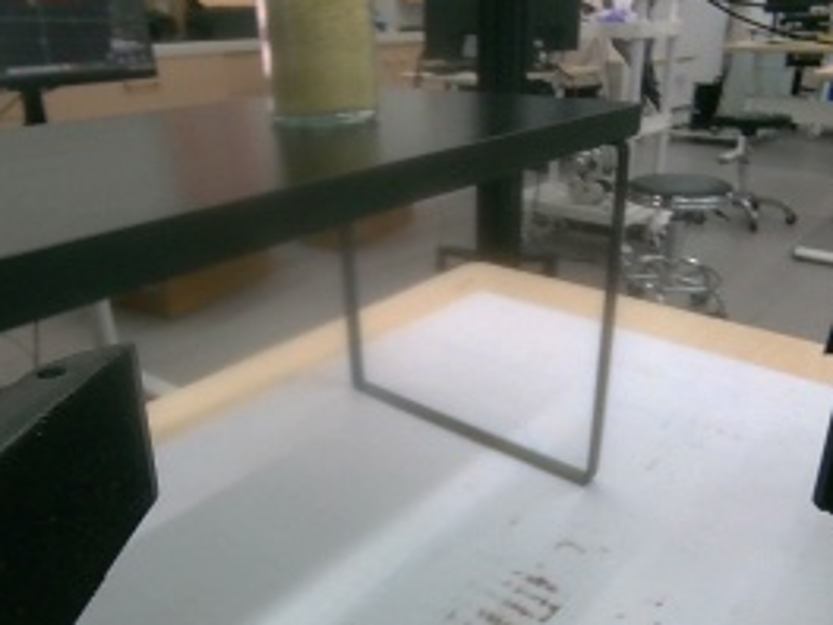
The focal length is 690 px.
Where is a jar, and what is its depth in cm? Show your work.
Position in the image: (317, 48)
Opposite edges: (262, 49), (375, 37)
Span in pixels = √((375 − 262)² + (49 − 37)²) = 114 px
Actual span ≈ 4.5 cm
Distance = focal length × actual span ÷ span in pixels = 690 × 4.5 ÷ 114 = 27.2 cm
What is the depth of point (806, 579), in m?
0.344
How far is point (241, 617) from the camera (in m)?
0.328
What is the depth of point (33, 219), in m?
0.159
